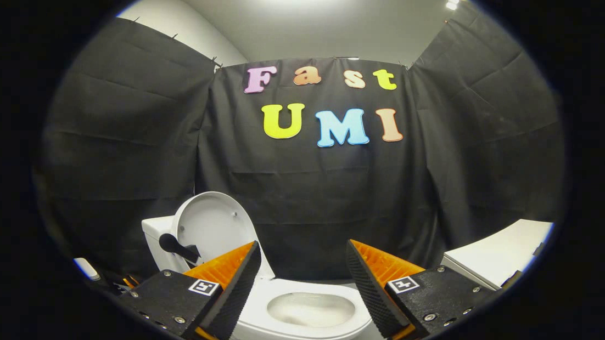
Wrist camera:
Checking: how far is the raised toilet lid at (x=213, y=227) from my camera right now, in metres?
0.46 m

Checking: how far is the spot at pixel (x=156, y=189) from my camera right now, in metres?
0.84 m

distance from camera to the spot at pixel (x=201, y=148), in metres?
1.20 m

